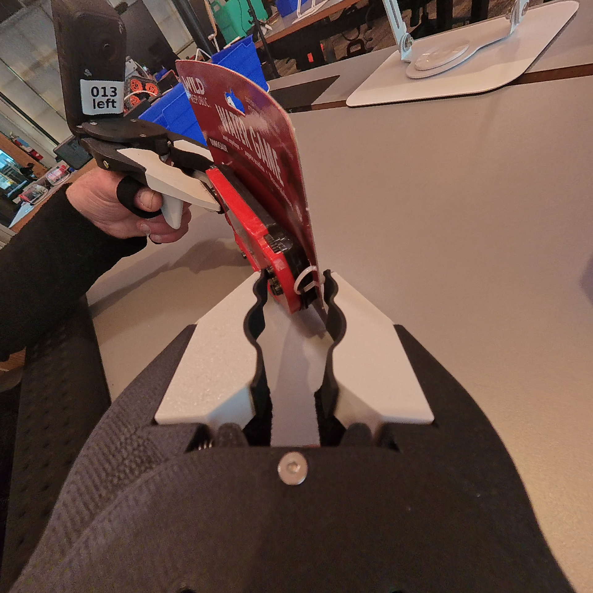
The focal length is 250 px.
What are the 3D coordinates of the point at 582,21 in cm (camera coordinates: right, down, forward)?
(29.8, -28.6, 25.9)

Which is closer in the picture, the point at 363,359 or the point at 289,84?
the point at 363,359

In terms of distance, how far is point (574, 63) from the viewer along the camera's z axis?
23.2 cm

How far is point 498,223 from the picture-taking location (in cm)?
18.0

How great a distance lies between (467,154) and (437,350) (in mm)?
193

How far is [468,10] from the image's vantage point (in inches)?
84.23

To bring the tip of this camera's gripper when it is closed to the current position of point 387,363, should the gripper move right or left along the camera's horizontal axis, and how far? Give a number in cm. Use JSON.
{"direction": "right", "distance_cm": 2.8}

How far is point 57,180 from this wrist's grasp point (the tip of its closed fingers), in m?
0.961

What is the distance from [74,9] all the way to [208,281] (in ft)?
0.748

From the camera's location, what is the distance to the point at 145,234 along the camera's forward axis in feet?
1.055

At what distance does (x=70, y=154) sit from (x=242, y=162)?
0.801 m

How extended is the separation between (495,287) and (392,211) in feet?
0.361

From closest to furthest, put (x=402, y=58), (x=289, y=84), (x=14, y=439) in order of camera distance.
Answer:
(x=14, y=439) < (x=402, y=58) < (x=289, y=84)

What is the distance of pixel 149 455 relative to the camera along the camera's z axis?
0.180 ft

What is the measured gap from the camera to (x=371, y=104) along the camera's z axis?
0.356 meters

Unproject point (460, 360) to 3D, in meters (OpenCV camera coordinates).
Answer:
(0.095, 0.037, 0.144)

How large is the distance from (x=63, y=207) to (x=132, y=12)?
244.15 inches

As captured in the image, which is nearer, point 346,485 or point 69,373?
point 346,485

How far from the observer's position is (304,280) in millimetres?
140

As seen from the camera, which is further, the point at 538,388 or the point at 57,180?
the point at 57,180

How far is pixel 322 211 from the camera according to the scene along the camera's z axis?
0.276 meters

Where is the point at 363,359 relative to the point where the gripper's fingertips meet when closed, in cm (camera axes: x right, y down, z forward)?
(2.1, 3.5, -7.4)

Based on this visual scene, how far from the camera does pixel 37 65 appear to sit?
445.1 centimetres

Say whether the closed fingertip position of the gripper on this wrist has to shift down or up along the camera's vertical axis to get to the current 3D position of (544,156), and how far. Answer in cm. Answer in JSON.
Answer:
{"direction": "up", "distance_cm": 9.4}

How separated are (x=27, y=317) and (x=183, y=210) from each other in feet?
0.836

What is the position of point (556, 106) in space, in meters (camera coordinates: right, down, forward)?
(0.223, -0.163, 0.214)

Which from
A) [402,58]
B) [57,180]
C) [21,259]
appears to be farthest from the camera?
[57,180]
